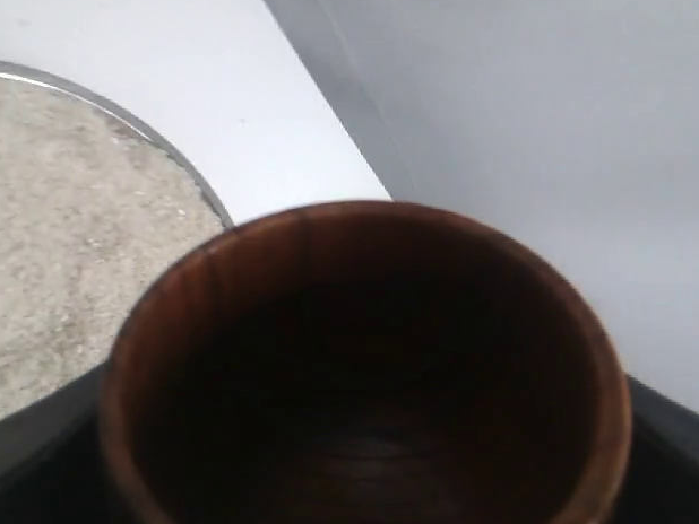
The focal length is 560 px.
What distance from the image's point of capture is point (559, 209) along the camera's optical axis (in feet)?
1.917

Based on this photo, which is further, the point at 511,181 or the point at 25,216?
the point at 511,181

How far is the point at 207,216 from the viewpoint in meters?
0.321

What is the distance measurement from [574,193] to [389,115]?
8.48 inches

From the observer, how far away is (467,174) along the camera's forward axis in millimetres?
617

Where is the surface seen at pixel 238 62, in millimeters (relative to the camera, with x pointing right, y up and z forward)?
(-90, 160, 444)

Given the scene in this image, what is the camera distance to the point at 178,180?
31.4 centimetres

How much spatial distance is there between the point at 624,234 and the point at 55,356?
20.45 inches

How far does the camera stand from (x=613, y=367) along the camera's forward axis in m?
0.079

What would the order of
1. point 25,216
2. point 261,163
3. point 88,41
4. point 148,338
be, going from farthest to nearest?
point 261,163
point 88,41
point 25,216
point 148,338

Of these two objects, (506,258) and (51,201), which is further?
(51,201)

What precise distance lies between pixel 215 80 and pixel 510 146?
31.3 centimetres

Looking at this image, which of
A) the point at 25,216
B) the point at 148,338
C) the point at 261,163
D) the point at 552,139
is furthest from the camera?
the point at 552,139

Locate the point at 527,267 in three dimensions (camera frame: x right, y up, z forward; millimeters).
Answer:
(30, -1, 93)

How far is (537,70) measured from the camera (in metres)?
0.529

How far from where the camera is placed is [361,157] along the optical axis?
1.727 ft

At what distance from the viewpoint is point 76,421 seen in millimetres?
76

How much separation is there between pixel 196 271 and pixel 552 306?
5.9cm

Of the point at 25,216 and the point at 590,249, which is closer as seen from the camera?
the point at 25,216

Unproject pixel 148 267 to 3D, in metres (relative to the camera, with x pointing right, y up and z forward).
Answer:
(-0.101, -0.002, 0.282)

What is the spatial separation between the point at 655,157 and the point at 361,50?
315mm

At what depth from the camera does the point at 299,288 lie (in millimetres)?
110

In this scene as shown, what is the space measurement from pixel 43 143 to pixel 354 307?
8.66 inches
